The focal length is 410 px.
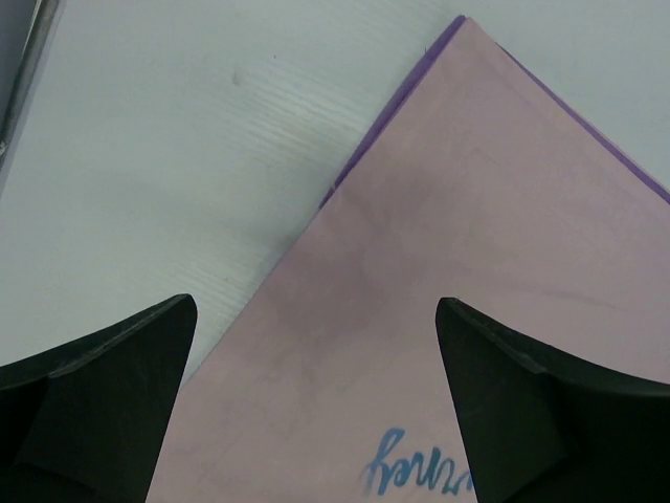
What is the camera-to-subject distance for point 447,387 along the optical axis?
0.890 ft

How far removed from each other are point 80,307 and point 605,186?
335 mm

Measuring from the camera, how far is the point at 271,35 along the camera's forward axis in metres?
0.23

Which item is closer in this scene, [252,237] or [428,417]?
[252,237]

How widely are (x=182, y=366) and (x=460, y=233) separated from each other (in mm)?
179

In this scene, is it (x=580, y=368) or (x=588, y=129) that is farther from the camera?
(x=588, y=129)

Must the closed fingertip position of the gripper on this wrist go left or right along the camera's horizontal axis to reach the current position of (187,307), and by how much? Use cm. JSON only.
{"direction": "left", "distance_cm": 4.5}

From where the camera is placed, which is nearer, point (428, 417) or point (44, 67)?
point (44, 67)

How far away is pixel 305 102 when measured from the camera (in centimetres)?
23.3

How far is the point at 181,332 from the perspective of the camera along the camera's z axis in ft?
0.45

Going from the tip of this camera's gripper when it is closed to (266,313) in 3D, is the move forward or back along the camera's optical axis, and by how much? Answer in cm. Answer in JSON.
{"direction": "forward", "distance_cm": 10.8}

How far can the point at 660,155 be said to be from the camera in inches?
9.71

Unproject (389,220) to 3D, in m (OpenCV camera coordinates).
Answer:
(0.036, -0.023, 0.247)

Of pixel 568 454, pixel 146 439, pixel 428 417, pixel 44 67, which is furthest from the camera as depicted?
pixel 428 417

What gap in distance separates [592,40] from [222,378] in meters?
0.30

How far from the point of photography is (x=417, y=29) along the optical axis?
22.8 centimetres

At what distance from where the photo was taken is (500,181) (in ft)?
0.81

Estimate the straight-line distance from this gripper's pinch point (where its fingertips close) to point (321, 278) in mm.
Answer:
104

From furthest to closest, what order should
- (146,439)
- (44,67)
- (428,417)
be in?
1. (428,417)
2. (44,67)
3. (146,439)

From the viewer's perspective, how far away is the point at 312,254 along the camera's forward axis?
0.25m

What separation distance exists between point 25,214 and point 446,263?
25.7cm

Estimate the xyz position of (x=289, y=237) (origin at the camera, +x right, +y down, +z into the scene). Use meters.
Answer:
(-0.025, -0.013, 0.248)

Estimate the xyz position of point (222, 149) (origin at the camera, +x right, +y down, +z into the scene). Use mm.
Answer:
(-63, -63, 237)

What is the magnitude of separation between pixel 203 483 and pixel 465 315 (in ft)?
0.83

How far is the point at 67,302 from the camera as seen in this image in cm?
25.4

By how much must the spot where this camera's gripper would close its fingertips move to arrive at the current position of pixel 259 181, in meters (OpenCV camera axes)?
(-0.037, -0.062, 0.092)

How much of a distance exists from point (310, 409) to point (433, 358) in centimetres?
8.8
